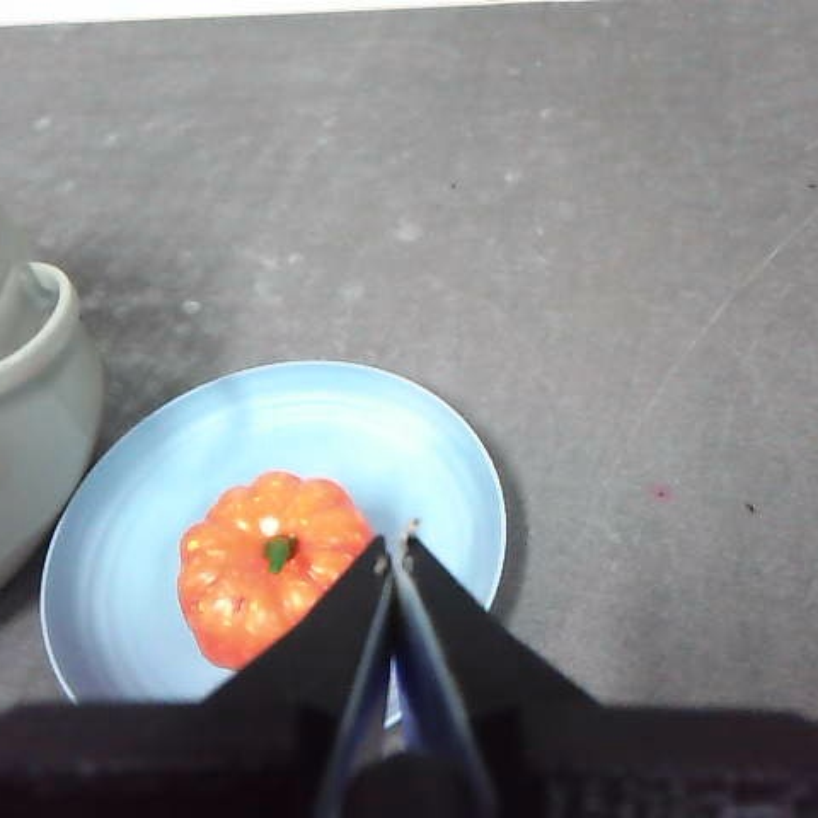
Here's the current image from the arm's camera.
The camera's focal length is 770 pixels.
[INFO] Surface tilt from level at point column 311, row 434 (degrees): 18
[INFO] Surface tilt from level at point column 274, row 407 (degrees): 37
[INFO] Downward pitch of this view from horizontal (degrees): 49
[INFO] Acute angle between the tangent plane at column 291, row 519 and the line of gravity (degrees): 82
